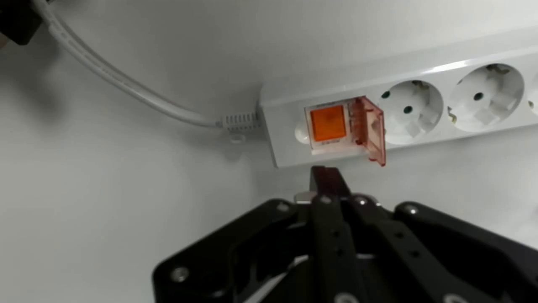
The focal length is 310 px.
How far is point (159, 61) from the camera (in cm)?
21.8
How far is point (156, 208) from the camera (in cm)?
28.6
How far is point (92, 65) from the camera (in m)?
0.20
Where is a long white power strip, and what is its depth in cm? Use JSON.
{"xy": [452, 91], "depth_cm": 19.3}
